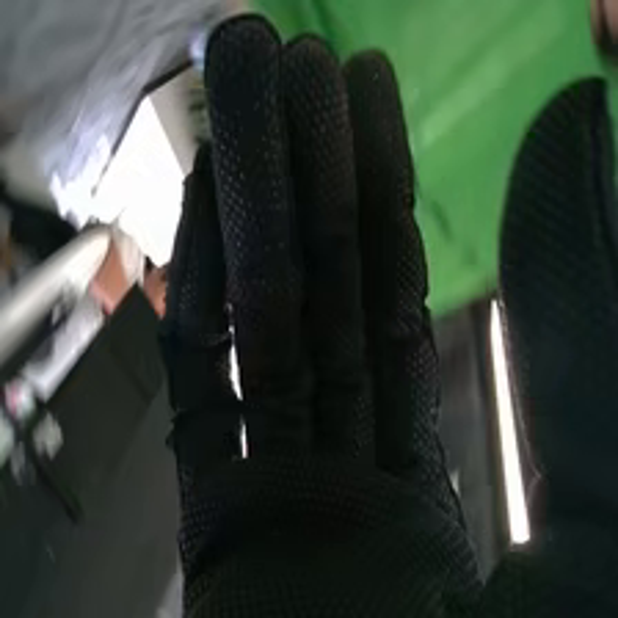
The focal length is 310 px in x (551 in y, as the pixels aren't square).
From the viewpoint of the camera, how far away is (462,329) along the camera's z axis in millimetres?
2628

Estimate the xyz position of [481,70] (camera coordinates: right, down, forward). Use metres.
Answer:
(0.671, -0.527, 1.225)

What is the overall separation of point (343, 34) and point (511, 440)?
154.2 centimetres

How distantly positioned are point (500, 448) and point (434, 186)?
1178 millimetres

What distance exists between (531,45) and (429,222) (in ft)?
1.742

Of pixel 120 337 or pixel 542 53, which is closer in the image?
pixel 120 337

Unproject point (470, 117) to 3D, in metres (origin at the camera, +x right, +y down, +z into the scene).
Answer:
(0.658, -0.444, 1.288)

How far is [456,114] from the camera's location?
1.300 metres

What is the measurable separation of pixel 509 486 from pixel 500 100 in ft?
3.813

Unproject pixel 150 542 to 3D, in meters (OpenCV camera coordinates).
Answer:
(-0.383, 0.314, 0.734)

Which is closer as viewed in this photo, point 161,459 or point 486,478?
point 161,459

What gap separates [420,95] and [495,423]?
4.744 ft

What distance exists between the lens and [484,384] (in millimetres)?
2277

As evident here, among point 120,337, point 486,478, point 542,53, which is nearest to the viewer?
point 120,337

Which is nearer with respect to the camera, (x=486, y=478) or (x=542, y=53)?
(x=542, y=53)

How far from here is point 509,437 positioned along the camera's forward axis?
5.876ft

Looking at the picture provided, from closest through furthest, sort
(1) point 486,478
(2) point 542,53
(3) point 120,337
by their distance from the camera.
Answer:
1. (3) point 120,337
2. (2) point 542,53
3. (1) point 486,478

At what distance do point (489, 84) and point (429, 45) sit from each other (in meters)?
0.254

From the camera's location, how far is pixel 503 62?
1.195 metres

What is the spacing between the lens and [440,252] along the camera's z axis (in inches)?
59.76

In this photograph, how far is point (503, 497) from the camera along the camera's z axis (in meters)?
1.844

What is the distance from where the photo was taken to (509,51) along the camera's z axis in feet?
3.865

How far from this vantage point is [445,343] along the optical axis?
265.2 centimetres
